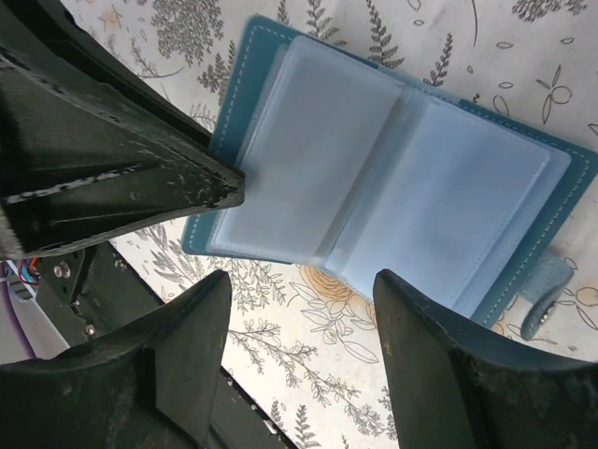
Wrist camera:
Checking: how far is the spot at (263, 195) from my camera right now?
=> 17.2 cm.
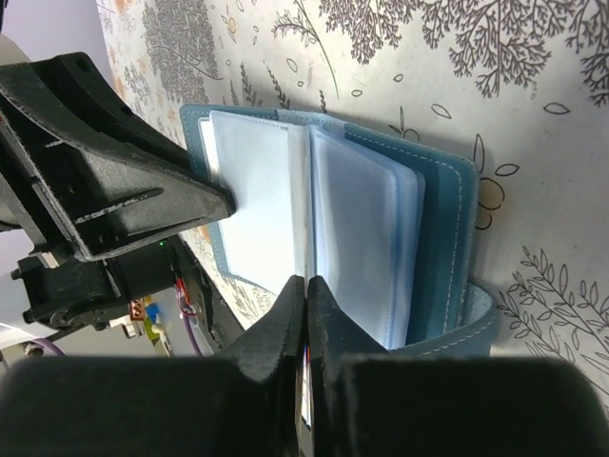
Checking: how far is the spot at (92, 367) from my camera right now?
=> 3.4 cm.
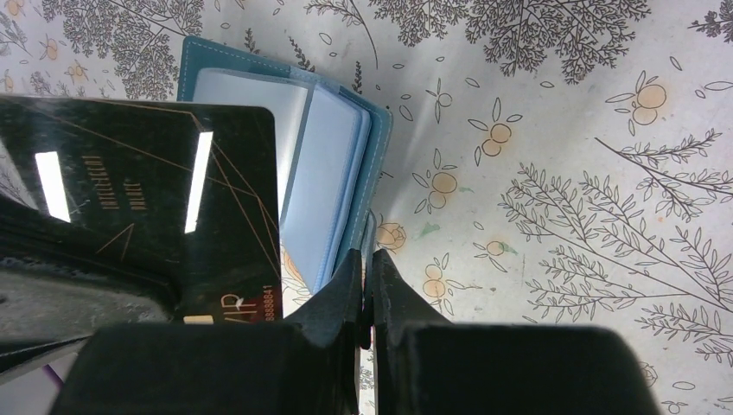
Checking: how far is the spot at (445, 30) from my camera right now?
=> 17.7 cm.
